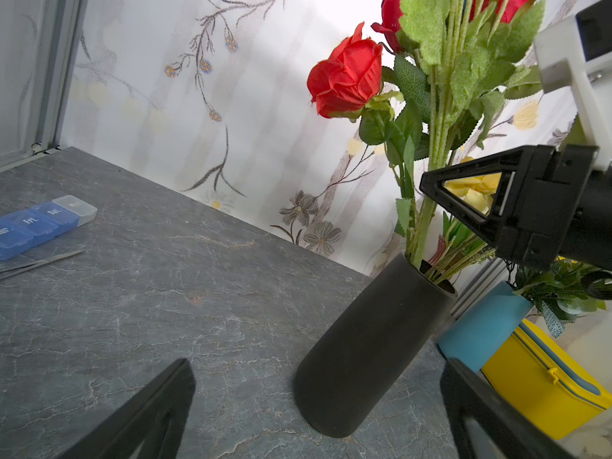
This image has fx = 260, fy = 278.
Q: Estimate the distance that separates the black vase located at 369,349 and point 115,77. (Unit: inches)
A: about 23.4 inches
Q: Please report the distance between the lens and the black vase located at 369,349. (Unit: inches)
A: about 10.1 inches
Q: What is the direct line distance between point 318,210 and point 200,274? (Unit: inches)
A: about 13.7 inches
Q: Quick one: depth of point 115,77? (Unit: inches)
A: about 18.7 inches
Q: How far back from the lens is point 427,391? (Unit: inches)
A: about 18.1 inches
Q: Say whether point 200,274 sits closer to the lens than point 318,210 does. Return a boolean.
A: true
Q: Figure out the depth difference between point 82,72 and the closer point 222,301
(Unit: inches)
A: about 3.7 inches
